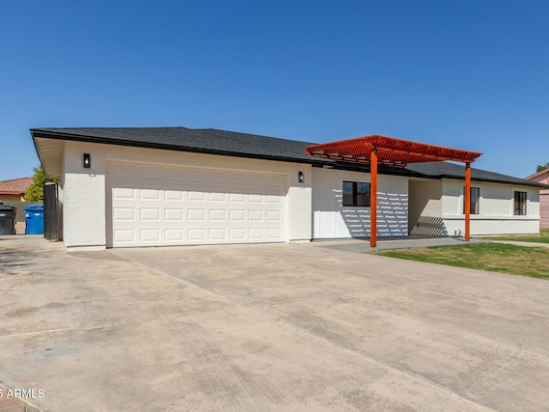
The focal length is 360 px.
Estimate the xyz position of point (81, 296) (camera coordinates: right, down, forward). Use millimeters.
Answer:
(-2607, 1227, 4887)

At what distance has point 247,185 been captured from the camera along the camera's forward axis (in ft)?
40.0

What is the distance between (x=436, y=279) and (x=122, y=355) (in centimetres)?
568

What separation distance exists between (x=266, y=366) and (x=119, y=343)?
4.59 ft

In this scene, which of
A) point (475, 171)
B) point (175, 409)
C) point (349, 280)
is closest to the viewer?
point (175, 409)

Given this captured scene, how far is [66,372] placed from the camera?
2667mm

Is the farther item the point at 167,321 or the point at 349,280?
the point at 349,280

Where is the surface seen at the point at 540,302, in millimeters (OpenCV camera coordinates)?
(3880, 1405, 5065)

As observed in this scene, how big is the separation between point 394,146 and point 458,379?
32.9 feet

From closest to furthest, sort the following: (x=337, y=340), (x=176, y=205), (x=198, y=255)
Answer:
(x=337, y=340), (x=198, y=255), (x=176, y=205)

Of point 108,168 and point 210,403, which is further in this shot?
point 108,168

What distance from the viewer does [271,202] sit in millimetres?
12696

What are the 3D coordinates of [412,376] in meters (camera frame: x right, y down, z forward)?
(1.06, 1.31, 2.70)

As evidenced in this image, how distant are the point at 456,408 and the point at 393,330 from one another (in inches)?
60.3

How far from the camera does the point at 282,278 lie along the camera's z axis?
6.45 m

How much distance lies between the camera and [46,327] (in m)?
3.66

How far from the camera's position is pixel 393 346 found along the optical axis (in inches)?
130

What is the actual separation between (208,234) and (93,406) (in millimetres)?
9330

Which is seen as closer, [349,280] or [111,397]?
[111,397]

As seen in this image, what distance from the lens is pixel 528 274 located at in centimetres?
748

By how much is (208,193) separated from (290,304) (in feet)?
24.3

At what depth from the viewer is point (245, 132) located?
16.6 m

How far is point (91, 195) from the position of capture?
31.9 ft
